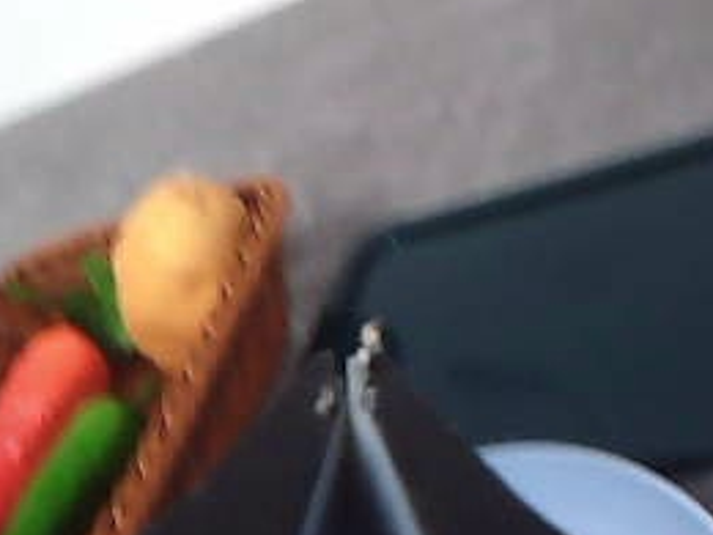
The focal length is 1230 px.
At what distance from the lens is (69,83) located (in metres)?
0.955

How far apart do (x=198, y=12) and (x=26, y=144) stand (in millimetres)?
180

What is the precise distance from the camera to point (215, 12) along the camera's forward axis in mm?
878

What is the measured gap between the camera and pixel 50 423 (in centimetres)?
55.1

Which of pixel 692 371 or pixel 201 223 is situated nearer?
pixel 692 371

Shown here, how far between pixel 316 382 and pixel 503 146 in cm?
45.8

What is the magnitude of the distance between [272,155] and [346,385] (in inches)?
22.84

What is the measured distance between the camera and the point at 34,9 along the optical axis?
90.9cm

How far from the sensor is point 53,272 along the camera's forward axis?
619 mm

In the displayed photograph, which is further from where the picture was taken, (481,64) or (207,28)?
(207,28)

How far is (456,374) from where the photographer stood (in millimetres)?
473

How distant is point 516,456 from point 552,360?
0.063 meters

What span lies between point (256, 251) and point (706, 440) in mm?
201

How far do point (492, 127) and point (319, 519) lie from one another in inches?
19.54

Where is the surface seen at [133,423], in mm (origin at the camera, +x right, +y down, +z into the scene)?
(-94, 65, 530)

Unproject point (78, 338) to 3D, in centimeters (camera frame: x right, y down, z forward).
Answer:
(-12.6, 3.2, 56.7)

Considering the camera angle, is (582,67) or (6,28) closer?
(582,67)

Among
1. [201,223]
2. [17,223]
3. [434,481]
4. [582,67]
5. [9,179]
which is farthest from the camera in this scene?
[9,179]

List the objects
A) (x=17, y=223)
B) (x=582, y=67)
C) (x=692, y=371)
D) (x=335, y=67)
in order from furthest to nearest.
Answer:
(x=17, y=223)
(x=335, y=67)
(x=582, y=67)
(x=692, y=371)

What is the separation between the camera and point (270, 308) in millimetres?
530

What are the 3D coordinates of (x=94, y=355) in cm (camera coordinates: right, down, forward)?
(-11.9, 4.0, 56.7)

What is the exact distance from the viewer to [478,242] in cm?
52.4

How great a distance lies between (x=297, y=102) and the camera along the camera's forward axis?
728 mm
